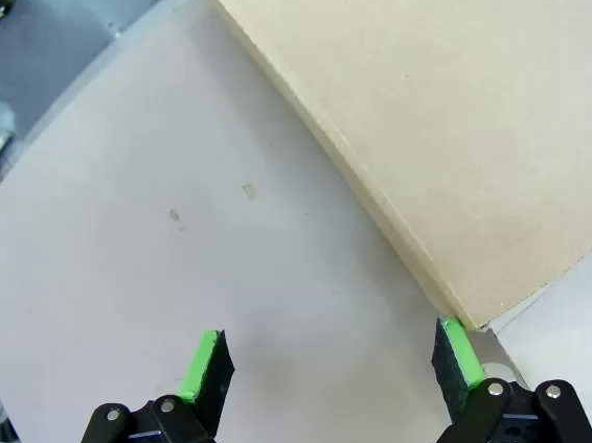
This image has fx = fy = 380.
I need to know: is the spot at x=530, y=231 nearer the camera than the spot at x=53, y=207 is? True or false? true
Say whether the spot at x=202, y=309 is located less than 600 mm from the camera that shot this. True or false? true
Tell me the distance between the spot at x=530, y=231 and the spot at x=388, y=189. 56 mm
Can you tell how far the spot at x=370, y=18 is from the camera? 143 mm
Which would the camera see as farther away: the spot at x=160, y=365 or the spot at x=388, y=189? the spot at x=160, y=365
Is the spot at x=52, y=100 more than 690 mm from where the picture was taken? True or false? true
